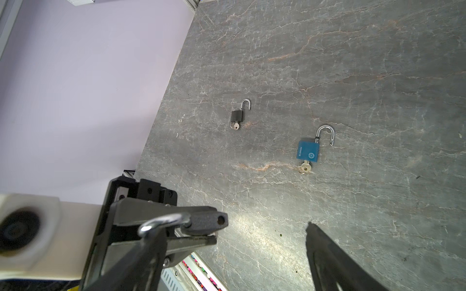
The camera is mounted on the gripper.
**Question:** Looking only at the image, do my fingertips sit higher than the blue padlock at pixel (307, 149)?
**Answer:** No.

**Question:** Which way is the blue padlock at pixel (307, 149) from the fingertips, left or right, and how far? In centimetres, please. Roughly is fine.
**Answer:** 15 centimetres right, approximately.

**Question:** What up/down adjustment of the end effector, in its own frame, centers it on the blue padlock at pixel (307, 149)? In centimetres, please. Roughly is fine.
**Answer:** The TCP, moving up or down in the tool frame to center on the blue padlock at pixel (307, 149), needs to go 7 centimetres down.

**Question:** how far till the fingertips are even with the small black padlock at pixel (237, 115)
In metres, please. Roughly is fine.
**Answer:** Around 0.35 metres to go.

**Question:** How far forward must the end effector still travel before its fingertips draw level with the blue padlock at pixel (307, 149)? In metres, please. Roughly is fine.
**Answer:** Estimated 0.22 metres.

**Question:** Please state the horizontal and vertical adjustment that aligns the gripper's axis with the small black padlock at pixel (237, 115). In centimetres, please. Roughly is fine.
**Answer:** Move the gripper 1 centimetre right and 5 centimetres down.

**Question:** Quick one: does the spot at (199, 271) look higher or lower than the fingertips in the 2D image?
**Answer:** In the 2D image, the spot at (199, 271) appears lower than the fingertips.

